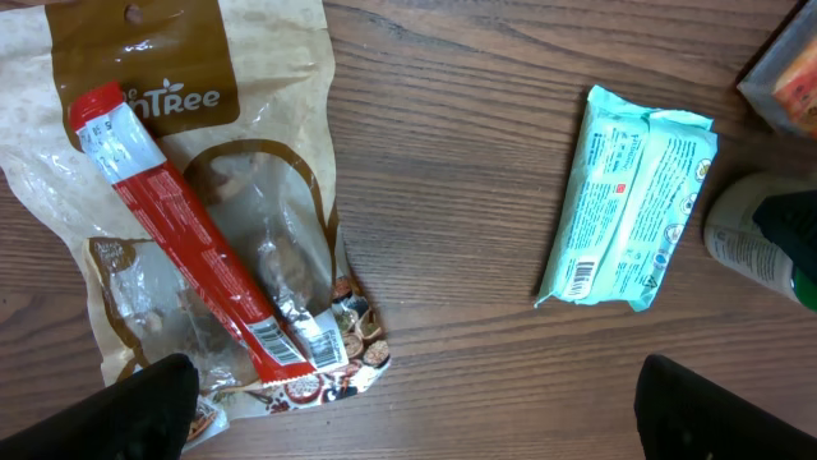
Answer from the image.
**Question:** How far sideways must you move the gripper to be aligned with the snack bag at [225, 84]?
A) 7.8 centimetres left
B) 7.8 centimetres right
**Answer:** A

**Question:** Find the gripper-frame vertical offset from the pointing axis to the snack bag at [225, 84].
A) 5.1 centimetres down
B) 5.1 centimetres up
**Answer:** B

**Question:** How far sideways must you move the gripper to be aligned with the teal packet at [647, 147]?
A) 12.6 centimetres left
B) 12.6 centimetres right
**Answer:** B

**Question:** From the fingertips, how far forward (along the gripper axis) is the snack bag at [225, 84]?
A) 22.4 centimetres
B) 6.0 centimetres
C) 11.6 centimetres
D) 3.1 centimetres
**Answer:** C

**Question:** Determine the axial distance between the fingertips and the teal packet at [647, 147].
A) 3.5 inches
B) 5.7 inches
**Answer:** B

